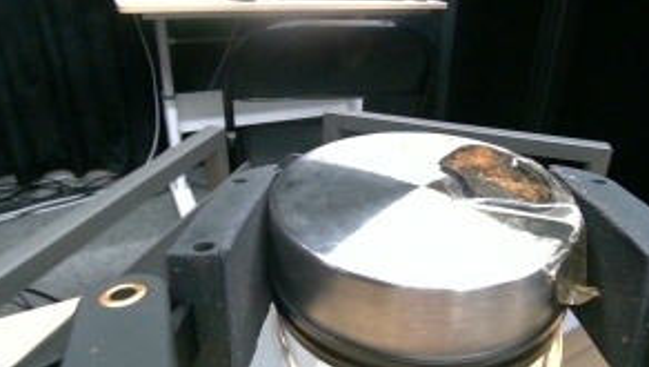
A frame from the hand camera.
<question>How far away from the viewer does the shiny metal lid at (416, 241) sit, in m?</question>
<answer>0.07 m from the camera.</answer>
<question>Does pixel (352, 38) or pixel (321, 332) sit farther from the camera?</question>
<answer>Pixel (352, 38) lies farther out.</answer>
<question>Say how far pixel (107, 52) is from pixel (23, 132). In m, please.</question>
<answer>0.46 m</answer>
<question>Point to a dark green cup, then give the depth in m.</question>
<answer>I can't find the dark green cup in this picture.</answer>
